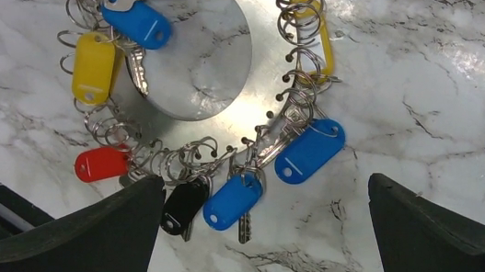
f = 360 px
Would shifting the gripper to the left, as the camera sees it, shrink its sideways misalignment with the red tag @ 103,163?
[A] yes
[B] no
A
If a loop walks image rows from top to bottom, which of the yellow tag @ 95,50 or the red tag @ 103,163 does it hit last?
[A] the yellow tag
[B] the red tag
B
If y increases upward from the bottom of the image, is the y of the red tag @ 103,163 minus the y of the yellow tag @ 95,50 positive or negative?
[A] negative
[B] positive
A
